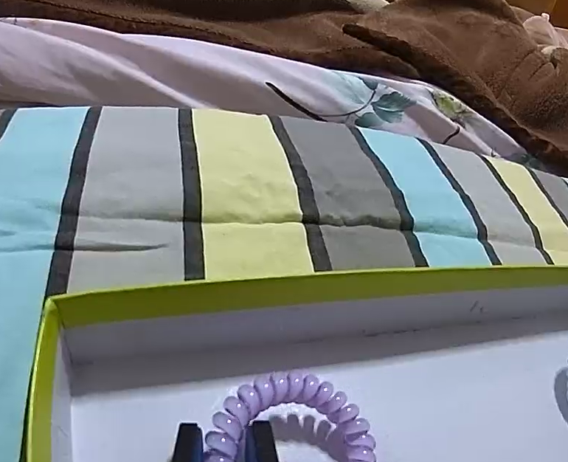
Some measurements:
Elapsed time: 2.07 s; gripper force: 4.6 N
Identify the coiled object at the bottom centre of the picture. It is a light purple spiral hair tie.
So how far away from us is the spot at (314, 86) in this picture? Approximately 40.6 cm.
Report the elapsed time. The elapsed time is 2.07 s.
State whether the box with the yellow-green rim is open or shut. Open at the top
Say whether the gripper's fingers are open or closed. The gripper's fingers are open, with a gap between them.
